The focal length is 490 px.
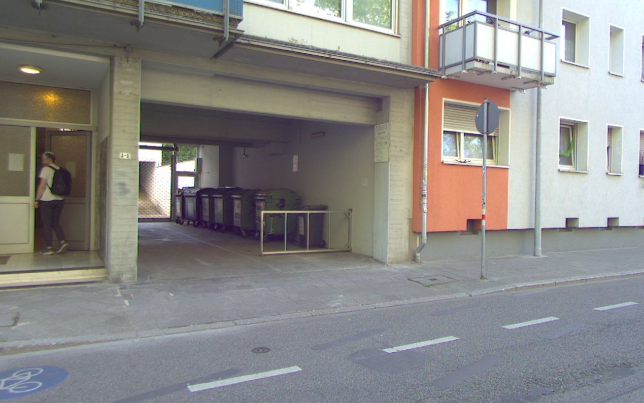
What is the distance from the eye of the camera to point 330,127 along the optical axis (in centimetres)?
1237

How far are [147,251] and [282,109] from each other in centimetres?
409

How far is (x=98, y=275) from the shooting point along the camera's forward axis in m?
7.71

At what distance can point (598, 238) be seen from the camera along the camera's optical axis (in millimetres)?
13690

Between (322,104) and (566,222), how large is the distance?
25.8 feet

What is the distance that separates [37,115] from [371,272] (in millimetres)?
6808

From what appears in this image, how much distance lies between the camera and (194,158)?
21.3m

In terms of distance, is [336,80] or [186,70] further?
[336,80]

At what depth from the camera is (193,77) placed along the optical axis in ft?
28.1

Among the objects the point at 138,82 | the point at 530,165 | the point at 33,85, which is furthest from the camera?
the point at 530,165

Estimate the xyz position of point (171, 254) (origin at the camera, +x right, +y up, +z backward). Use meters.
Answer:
(-3.01, -1.02, -9.84)

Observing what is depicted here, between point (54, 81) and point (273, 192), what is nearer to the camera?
point (54, 81)

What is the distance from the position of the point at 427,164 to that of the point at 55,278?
7165 millimetres

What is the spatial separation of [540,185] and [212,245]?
327 inches

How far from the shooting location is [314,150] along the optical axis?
1310cm

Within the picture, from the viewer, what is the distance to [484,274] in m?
8.85

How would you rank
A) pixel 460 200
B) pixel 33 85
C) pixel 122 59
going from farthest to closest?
1. pixel 460 200
2. pixel 33 85
3. pixel 122 59

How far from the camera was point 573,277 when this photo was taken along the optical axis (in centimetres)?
920

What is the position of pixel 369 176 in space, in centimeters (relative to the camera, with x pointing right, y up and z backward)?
(108, 54, -1085)

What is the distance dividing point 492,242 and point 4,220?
33.7 ft

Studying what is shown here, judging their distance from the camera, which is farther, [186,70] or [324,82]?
[324,82]

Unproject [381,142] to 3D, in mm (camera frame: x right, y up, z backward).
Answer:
(1253, 1191, -10137)

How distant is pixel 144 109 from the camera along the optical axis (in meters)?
12.6
